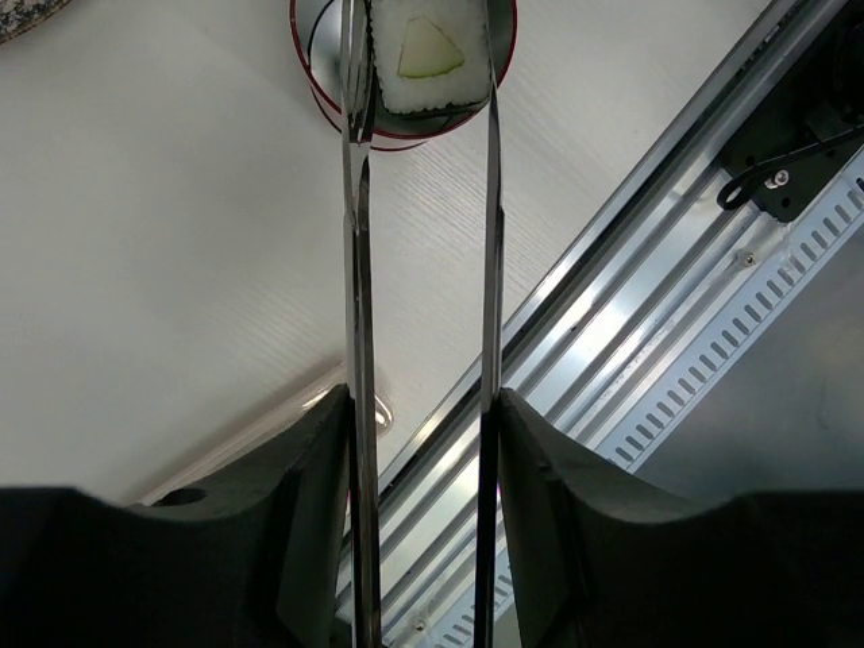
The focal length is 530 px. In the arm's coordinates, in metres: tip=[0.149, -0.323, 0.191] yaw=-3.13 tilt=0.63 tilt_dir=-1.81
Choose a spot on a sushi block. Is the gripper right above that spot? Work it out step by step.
Sushi block: pixel (436, 81)
Where the gripper would land: (378, 284)
Error right in the picture ≈ 0.014 m
Error up in the picture ≈ 0.096 m
Picture right, in the arm's axes = (cos(yaw), sin(yaw)) = (cos(-3.13), sin(-3.13)) = (-1.000, -0.012)
Picture up, in the arm's axes = (-sin(yaw), cos(yaw)) = (0.012, -1.000)
Move = error right × picture right + error up × picture up = 0.014 × (-1.000, -0.012) + 0.096 × (0.012, -1.000) = (-0.013, -0.096) m
New position = tip + move = (0.149, -0.323) + (-0.013, -0.096) = (0.136, -0.419) m
Length of the move = √((-0.013)² + (-0.096)²) = 0.097 m
Lined up (within 0.02 m)? 0.097 ≥ 0.02, so no
